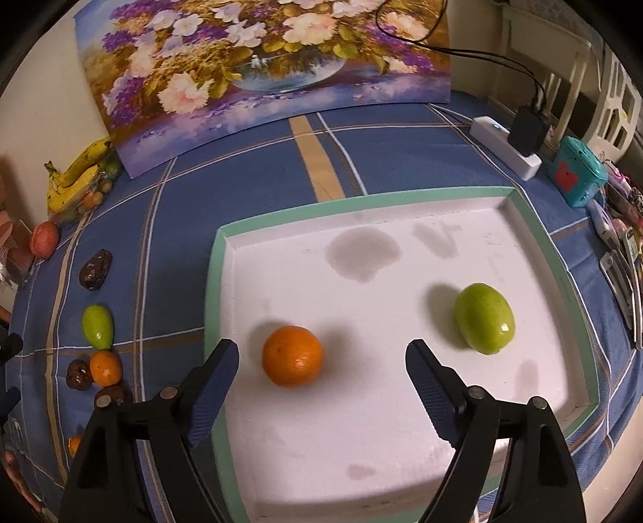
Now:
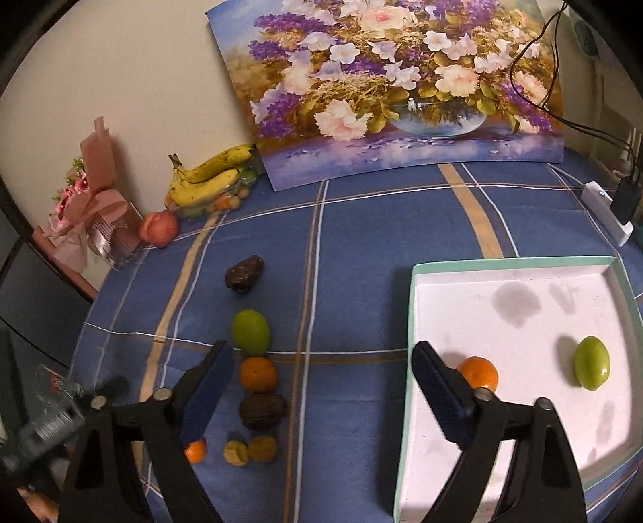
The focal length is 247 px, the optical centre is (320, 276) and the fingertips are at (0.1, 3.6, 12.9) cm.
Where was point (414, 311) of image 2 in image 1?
[224, 280]
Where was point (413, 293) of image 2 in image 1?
[220, 258]
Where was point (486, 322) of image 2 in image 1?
[317, 280]
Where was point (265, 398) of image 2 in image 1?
[112, 390]
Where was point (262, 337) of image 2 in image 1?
[101, 331]
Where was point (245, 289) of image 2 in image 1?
[96, 285]
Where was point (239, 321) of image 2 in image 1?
[85, 318]
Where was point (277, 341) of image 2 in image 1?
[119, 332]
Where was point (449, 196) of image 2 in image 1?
[289, 147]
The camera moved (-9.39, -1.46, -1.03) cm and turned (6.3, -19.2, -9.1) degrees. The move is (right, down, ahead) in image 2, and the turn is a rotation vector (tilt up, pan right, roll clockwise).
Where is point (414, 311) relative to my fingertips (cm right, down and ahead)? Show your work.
In image 1: (224, 280)
Lens distortion: too large to triangulate
Estimated depth: about 19.1 cm
Right of the camera: about 7.7 cm
Down from the camera: about 2.9 cm
From the fingertips = (right, down, depth) - fingertips = (7.7, 2.9, 19.1) - (0.1, 3.6, 12.9) = (7.6, -0.7, 6.2) cm
Would closing now pinch that exact spot? no
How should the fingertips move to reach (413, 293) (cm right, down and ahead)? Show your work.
In image 1: (220, 258)
Lens distortion: too large to triangulate
Estimated depth: about 19.7 cm
Right of the camera: about 7.8 cm
Down from the camera: about 1.4 cm
From the fingertips = (right, down, depth) - fingertips = (7.8, 1.4, 19.7) - (0.1, 3.6, 12.9) = (7.7, -2.2, 6.8) cm
Would closing now pinch that exact spot? no
